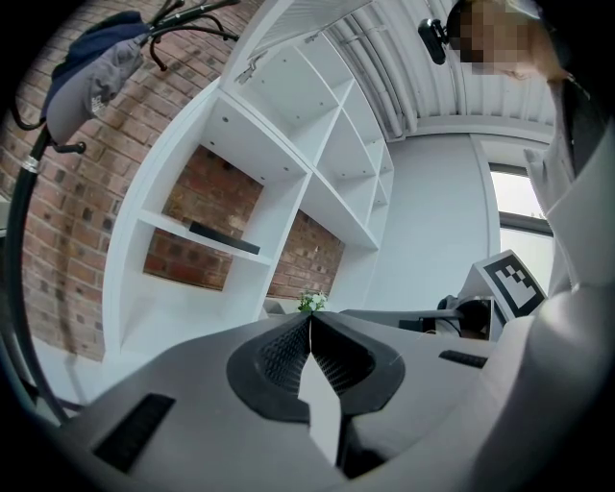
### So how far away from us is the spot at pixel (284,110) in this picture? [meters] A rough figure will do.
0.49 meters

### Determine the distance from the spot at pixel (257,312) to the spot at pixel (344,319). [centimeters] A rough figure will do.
28 centimeters

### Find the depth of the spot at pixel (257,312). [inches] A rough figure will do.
12 inches

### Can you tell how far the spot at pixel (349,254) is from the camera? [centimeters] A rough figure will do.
101 centimeters

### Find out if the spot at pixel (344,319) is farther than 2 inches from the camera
yes

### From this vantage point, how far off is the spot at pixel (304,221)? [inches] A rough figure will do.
32 inches

